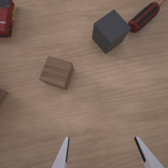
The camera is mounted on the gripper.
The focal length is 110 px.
- At what distance from the camera does the screwdriver at column 145, row 16 appear? No need to be exact. Don't use digits.
- two hundred one millimetres
- As seen by the hand camera, should the hand move up or down to line up on the screwdriver at column 145, row 16?
- up
- Please say if the screwdriver at column 145, row 16 is on the left or right of the tool.
- right
